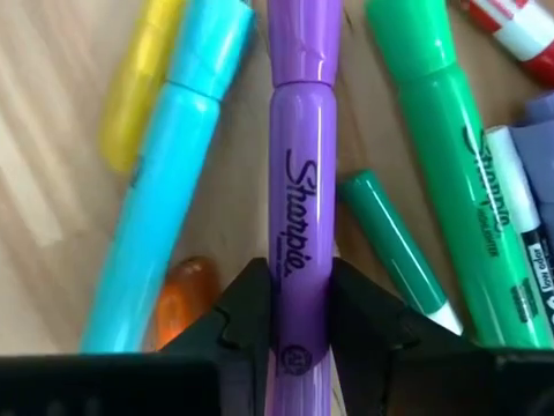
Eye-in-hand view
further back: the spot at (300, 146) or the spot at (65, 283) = spot at (65, 283)
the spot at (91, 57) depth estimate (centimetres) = 10.0
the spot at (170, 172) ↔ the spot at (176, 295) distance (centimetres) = 3.9
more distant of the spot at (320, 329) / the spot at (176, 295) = spot at (176, 295)
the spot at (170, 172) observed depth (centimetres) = 9.2
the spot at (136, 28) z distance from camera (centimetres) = 9.4
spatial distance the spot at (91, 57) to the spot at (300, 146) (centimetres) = 6.4
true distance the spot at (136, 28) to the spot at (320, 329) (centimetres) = 8.8
